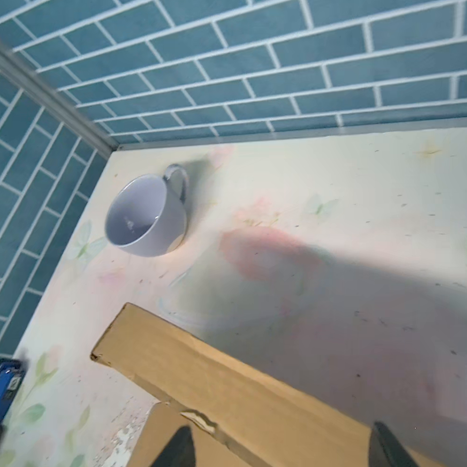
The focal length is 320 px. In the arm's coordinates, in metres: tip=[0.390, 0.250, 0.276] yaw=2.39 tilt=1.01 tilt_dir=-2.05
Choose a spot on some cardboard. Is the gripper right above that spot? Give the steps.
Cardboard: pixel (304, 446)
Going straight down, the gripper lands at: (349, 437)
Offset right in the image ≈ -0.026 m
Offset up in the image ≈ -0.005 m
Image right, in the arm's axes = (cos(yaw), sin(yaw)) = (cos(2.39), sin(2.39)) = (-0.731, 0.683)
Image up, in the arm's axes = (-sin(yaw), cos(yaw)) = (-0.683, -0.731)
Move = offset right × image right + offset up × image up = -0.026 × (-0.731, 0.683) + (-0.005) × (-0.683, -0.731) = (0.022, -0.014) m
New position = tip + move = (0.390, 0.250) + (0.022, -0.014) = (0.412, 0.236) m
Distance to move = √(0.022² + (-0.014)²) = 0.026 m
Lined up (within 0.02 m)? 0.026 ≥ 0.02, so no
